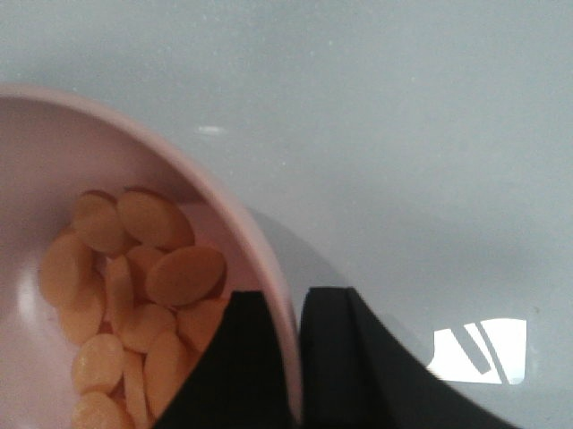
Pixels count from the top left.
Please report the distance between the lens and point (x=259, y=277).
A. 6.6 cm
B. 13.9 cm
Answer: B.
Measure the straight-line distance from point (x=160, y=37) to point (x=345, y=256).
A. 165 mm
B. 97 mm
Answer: B.
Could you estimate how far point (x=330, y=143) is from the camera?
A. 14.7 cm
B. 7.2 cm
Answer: A.
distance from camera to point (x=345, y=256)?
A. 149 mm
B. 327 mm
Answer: A.
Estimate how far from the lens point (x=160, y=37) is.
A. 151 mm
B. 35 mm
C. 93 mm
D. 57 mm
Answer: A.
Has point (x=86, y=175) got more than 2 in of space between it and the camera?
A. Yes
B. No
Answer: A.
